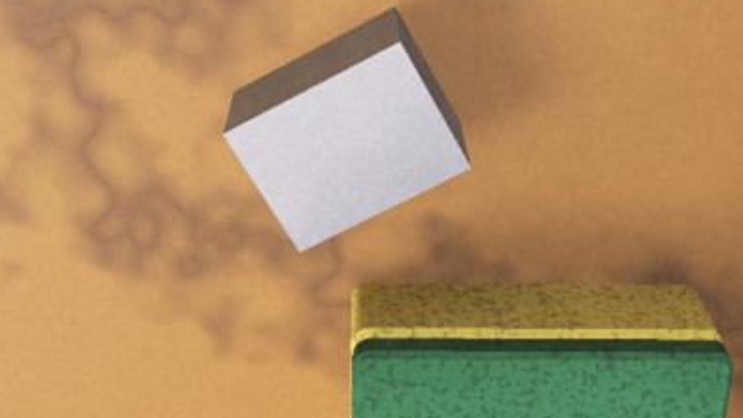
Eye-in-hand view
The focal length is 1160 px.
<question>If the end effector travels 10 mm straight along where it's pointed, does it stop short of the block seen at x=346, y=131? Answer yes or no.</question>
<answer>yes</answer>
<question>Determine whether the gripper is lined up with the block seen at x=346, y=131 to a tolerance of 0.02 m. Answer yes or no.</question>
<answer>no</answer>
